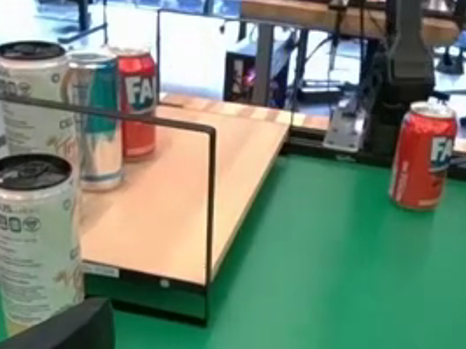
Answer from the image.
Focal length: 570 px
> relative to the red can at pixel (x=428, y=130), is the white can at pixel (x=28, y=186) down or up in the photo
Down.
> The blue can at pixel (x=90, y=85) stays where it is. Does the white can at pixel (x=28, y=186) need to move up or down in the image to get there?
Up.
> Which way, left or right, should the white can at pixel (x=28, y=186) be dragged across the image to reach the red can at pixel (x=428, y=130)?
Right.
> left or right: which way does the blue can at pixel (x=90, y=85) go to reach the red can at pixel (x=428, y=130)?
Right.
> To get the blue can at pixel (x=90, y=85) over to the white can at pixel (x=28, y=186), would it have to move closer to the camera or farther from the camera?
Closer.
